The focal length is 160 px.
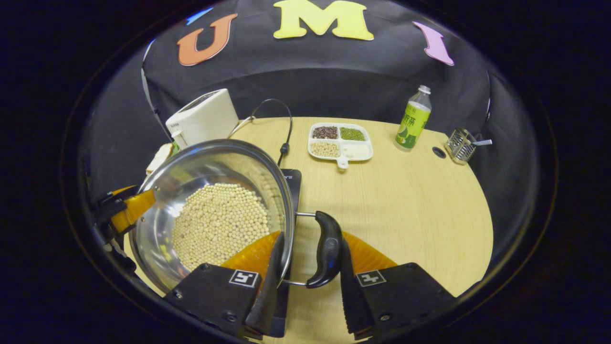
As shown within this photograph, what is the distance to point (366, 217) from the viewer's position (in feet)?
0.837

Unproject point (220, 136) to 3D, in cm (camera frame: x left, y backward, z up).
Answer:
(25.2, -38.3, 13.0)

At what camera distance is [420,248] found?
0.196 metres

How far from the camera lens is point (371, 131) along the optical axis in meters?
0.432

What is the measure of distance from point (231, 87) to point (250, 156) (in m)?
0.518

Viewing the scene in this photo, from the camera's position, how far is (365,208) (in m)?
0.267

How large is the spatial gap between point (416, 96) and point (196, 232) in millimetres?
532

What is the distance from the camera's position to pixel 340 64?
393mm

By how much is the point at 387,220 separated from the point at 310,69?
569mm

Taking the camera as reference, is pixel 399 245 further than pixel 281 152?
No

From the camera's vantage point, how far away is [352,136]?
0.384 meters

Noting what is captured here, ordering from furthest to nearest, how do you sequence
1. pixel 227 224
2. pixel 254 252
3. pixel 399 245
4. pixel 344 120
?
pixel 344 120 → pixel 399 245 → pixel 227 224 → pixel 254 252

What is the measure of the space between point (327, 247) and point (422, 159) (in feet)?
1.340

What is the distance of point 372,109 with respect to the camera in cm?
52.4

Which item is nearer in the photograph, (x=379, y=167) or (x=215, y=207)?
(x=215, y=207)

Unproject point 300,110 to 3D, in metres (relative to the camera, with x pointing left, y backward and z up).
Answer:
(0.024, -0.557, 0.295)

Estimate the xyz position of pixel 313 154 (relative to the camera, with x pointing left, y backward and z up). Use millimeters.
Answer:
(-16, -344, 54)

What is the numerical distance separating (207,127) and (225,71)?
1.105 feet

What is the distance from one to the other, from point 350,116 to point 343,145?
291 mm

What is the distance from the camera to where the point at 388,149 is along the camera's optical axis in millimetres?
374

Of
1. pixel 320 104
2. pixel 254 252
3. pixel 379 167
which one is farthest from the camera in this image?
pixel 320 104

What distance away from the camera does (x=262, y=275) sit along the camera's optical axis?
0.071 m

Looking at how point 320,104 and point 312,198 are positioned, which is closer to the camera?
point 312,198
